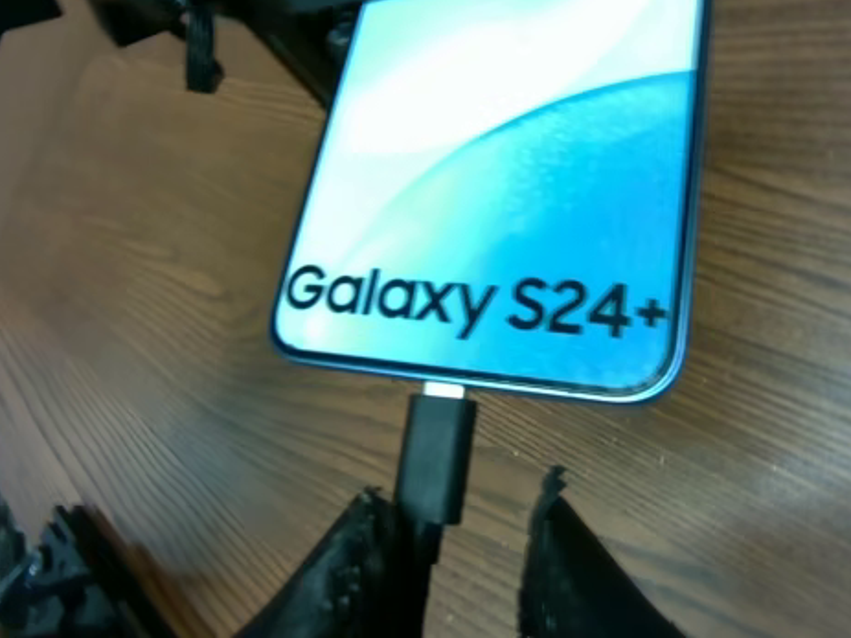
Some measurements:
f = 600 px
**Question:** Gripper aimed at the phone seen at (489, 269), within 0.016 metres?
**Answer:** no

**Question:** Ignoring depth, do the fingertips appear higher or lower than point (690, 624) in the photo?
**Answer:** higher

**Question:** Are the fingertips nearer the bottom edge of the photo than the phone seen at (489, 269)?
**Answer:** yes

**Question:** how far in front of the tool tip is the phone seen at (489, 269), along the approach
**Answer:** 0.022 metres

